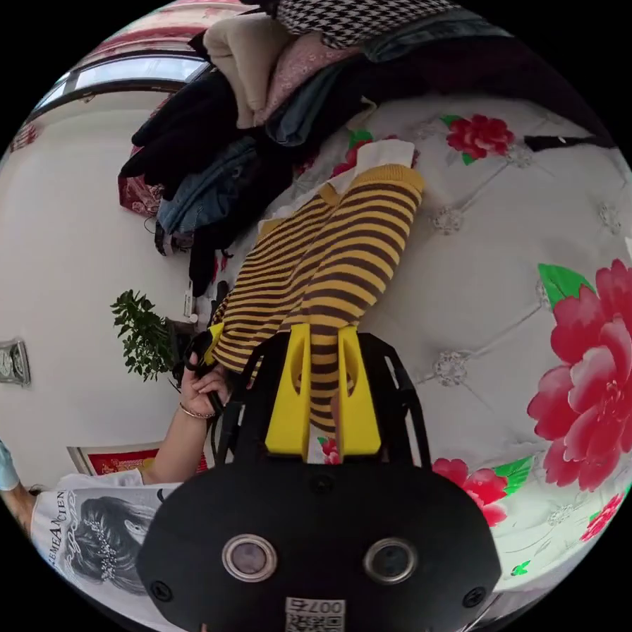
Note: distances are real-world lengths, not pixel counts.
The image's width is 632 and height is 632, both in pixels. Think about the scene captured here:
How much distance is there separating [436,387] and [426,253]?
12.2 cm

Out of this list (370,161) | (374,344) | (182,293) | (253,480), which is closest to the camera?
(253,480)

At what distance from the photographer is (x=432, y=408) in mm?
148

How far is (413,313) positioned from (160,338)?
0.900 metres

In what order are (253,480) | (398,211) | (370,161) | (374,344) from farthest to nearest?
(370,161)
(398,211)
(374,344)
(253,480)

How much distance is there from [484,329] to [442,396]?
0.067m

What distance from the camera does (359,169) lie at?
0.214 m

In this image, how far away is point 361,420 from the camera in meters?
0.063

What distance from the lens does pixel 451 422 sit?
132 mm

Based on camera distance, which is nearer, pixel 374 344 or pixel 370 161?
pixel 374 344

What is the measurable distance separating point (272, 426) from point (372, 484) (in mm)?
39

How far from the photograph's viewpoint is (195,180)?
366 millimetres

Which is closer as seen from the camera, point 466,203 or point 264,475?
point 264,475

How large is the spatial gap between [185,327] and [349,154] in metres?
0.991

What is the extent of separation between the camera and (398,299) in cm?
18.3

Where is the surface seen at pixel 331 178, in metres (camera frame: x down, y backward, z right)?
(-0.212, -0.263, 0.024)

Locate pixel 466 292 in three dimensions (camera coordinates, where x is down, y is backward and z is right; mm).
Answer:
(-21, -134, 124)

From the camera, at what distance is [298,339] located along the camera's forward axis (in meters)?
0.103

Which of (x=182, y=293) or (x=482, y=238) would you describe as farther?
(x=182, y=293)

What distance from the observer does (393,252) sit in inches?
5.13

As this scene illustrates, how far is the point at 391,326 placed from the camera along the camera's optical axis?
0.188 metres

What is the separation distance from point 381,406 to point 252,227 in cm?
54.6

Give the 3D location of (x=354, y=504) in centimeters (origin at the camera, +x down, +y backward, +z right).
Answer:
(4.8, -3.5, 1.0)
